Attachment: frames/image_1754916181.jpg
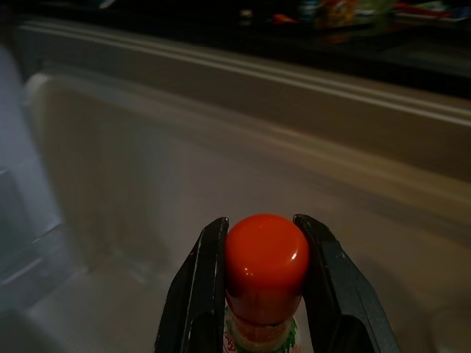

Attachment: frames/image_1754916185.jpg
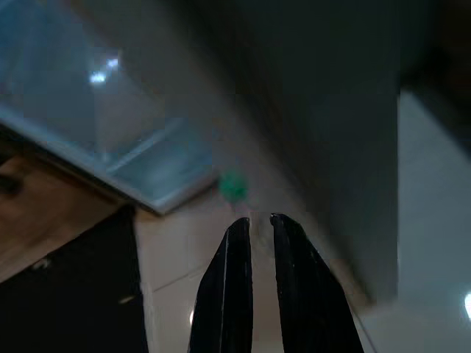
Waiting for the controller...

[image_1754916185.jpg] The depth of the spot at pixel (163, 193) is 97.9 cm.
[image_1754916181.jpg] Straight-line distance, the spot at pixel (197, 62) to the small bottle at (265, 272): 14.1 cm.
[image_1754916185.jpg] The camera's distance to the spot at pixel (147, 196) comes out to 97.3 cm.
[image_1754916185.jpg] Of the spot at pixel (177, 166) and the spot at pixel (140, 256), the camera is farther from the spot at pixel (140, 256).
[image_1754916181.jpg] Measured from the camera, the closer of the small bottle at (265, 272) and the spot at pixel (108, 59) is the small bottle at (265, 272).
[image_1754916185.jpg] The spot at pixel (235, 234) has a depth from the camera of 9.5 cm.
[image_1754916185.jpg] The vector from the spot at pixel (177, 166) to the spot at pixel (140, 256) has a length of 38.7 cm.
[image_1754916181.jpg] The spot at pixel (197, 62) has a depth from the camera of 18.0 cm.
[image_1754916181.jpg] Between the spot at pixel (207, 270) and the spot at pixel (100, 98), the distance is 20.8 cm.
